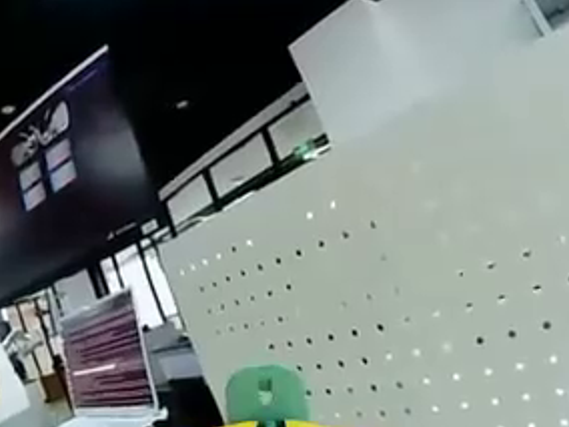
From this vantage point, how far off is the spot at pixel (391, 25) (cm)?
The spot at pixel (391, 25) sits about 272.5 centimeters away.
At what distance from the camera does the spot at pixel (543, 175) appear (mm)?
About 225 millimeters from the camera.
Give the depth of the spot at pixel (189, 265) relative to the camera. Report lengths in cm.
About 47.2 centimeters.
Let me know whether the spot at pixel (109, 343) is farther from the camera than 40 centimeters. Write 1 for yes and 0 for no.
1
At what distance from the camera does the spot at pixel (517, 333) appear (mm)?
Somewhere near 248 millimeters.
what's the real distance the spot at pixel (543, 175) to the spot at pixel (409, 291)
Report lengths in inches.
Just about 5.1 inches.
